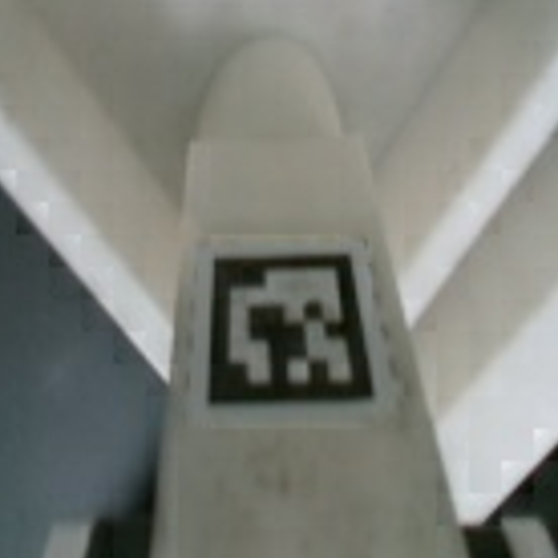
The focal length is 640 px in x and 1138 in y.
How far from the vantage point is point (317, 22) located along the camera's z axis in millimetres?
136

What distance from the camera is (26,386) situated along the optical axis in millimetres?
160

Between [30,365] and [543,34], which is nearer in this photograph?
[543,34]

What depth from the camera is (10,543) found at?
6.91 inches

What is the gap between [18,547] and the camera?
17.7 centimetres

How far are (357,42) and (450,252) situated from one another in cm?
3.3

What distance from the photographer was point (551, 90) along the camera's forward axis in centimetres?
12.0

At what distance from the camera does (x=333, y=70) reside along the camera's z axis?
0.459 ft

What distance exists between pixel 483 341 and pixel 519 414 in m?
0.01

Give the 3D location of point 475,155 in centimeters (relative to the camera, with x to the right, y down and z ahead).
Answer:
(3.8, -1.3, 12.5)

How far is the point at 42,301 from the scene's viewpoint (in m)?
0.15

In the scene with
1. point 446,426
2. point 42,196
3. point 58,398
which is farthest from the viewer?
point 58,398

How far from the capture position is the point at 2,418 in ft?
0.53

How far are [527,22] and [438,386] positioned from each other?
4.7 cm

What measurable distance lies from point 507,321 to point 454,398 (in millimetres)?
14

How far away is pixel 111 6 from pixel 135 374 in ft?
0.18

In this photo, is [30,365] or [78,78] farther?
[30,365]

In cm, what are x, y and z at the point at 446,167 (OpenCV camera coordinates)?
(3.4, -1.3, 12.9)

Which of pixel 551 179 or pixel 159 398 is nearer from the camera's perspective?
pixel 551 179

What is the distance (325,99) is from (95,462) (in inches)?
3.31

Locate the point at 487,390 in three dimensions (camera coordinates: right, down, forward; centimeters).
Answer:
(4.4, 1.3, 14.0)

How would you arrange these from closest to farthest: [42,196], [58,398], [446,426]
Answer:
[42,196] < [446,426] < [58,398]

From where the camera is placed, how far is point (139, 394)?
0.16m
